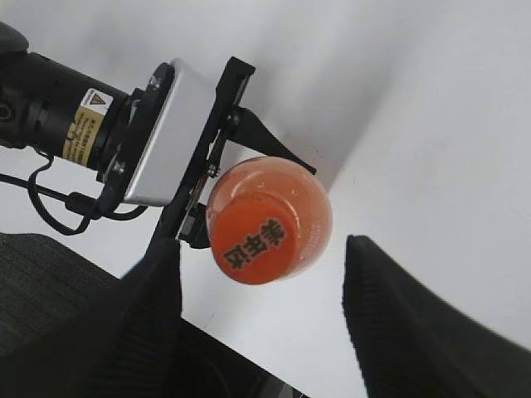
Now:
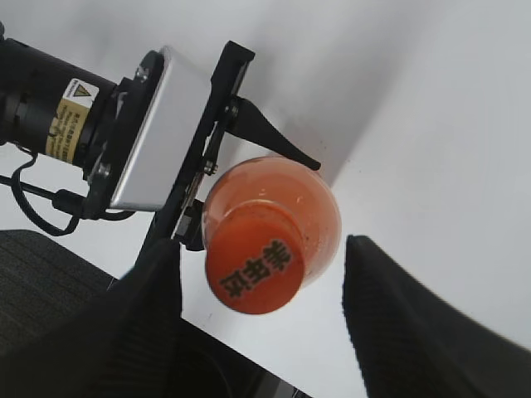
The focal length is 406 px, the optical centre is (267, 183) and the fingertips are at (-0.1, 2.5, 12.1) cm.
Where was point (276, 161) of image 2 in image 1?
[274, 160]
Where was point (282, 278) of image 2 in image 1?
[277, 251]
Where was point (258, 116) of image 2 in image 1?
[258, 124]
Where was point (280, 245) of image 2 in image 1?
[275, 223]
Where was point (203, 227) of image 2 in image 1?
[208, 222]
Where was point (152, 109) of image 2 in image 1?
[163, 113]
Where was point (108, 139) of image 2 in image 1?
[122, 141]
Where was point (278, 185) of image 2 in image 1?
[275, 179]
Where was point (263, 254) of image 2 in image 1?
[261, 231]
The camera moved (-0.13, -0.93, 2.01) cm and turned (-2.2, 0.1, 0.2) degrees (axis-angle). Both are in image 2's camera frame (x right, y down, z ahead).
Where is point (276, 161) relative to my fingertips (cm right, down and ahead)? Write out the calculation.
Match in image 1: (274, 160)
Lens distortion: small
With the camera's turn undone = (274, 160) rotated by (2.2, -0.1, -0.2) degrees = (273, 144)
Disparity in y = 144 - 161 = -17 px
Pixels from centre = 144 - 183 = -39 px
Depth = (focal length * move down - pixels from centre * move ahead) / disparity = (406 * (-0.93) - (-39) * 2.01) / (-17) = (-377.58 - (-78.39)) / (-17) = -299.19 / (-17) = 17.6 cm
Right of the camera = (x - centre x) * depth / focal length = (276 - 267) * 17.6 / 406 = 0.4 cm
Down from the camera = (y - centre y) * depth / focal length = (161 - 183) * 17.6 / 406 = -1.0 cm
From the fingertips = (right, down, depth) - fingertips = (0.4, -1.0, 17.6) - (-0.1, 2.5, 12.1) = (0.5, -3.5, 5.5) cm
Between the fingers? no
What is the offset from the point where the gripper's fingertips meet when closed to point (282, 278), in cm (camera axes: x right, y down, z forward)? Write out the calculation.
Match in image 1: (277, 251)
Lens distortion: small
With the camera's turn undone = (277, 251) rotated by (2.2, -0.1, -0.2) degrees = (276, 235)
Disparity in y = 235 - 278 = -43 px
Pixels from centre = 235 - 183 = 52 px
Depth = (focal length * move down - pixels from centre * move ahead) / disparity = (406 * (-0.93) - 52 * 2.01) / (-43) = (-377.58 - 104.52) / (-43) = -482.1 / (-43) = 11.2 cm
Right of the camera = (x - centre x) * depth / focal length = (282 - 267) * 11.2 / 406 = 0.4 cm
Down from the camera = (y - centre y) * depth / focal length = (278 - 183) * 11.2 / 406 = 2.6 cm
From the fingertips = (right, down, depth) - fingertips = (0.4, 2.6, 11.2) - (-0.1, 2.5, 12.1) = (0.5, 0.1, -0.9) cm
Between the fingers? yes
